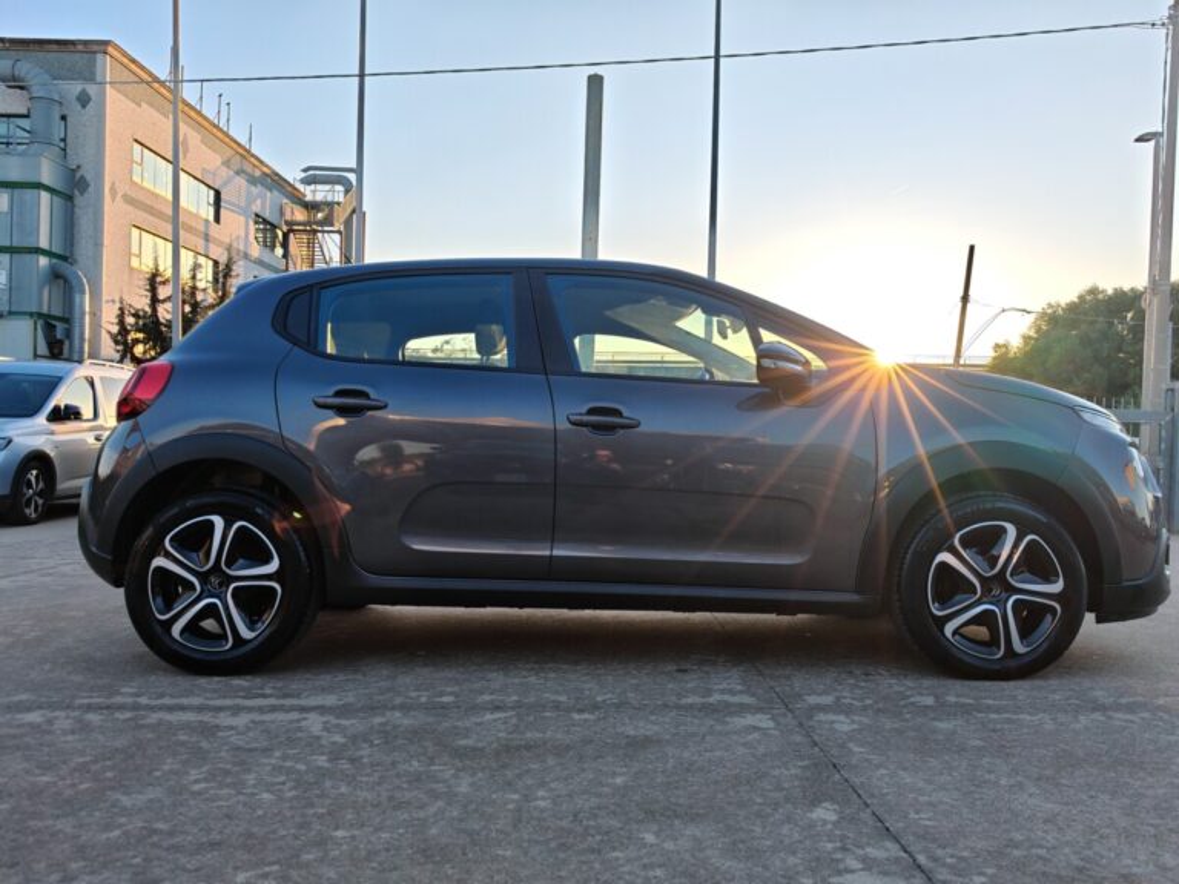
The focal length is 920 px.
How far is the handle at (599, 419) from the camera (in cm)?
293.5
